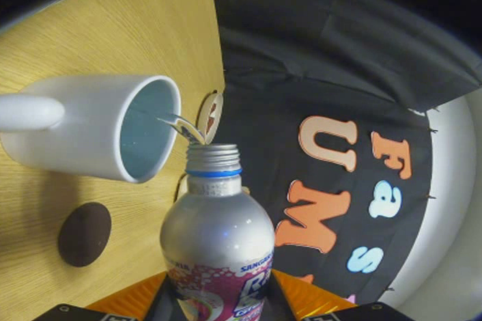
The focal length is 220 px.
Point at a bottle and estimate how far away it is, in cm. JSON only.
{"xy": [218, 248], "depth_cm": 10.1}
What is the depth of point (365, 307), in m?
0.07
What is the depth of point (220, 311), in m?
0.12
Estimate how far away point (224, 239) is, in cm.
10.2
